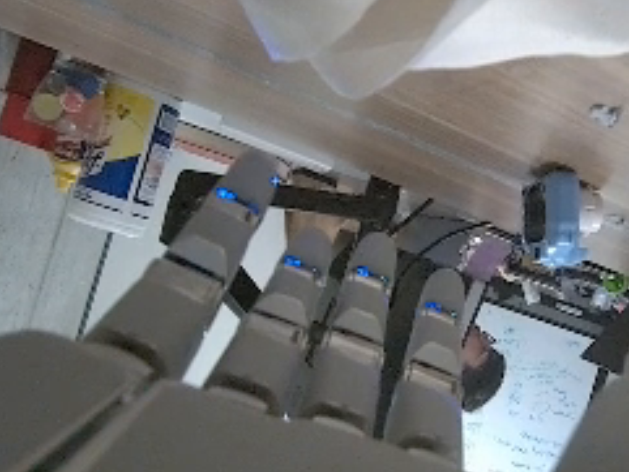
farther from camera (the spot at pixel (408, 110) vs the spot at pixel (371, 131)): the spot at pixel (371, 131)
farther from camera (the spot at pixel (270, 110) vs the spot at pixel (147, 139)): the spot at pixel (147, 139)
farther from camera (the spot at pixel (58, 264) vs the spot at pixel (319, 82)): the spot at pixel (58, 264)
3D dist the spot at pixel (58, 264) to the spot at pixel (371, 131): 1442 mm
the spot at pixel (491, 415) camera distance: 2416 mm
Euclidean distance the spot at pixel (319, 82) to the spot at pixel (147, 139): 592 mm
